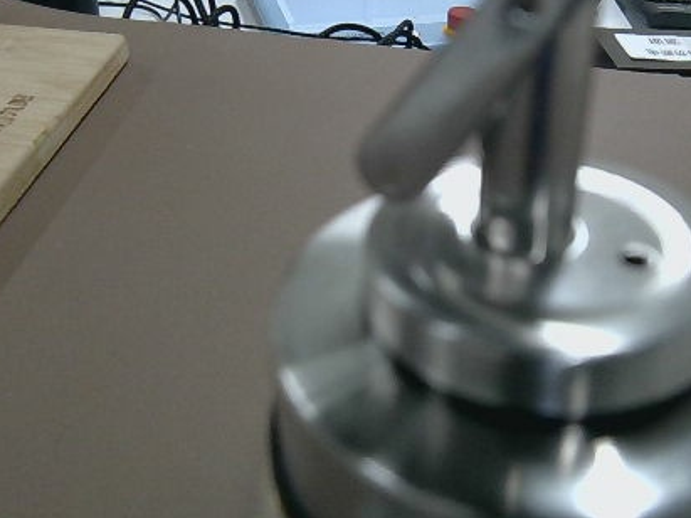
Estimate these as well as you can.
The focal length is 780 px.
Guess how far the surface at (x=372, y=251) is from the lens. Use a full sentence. From the viewpoint of this photo, the surface at (x=372, y=251) is 0.167 m away.
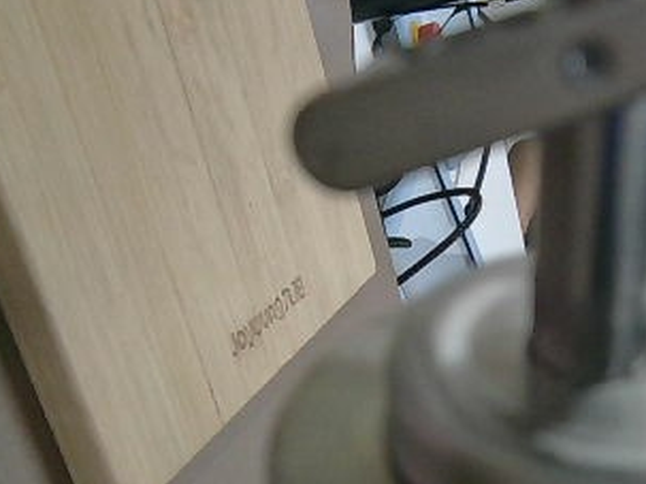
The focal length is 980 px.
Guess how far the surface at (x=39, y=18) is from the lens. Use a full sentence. From the viewpoint of this photo, the surface at (x=39, y=18) is 0.331 m away.
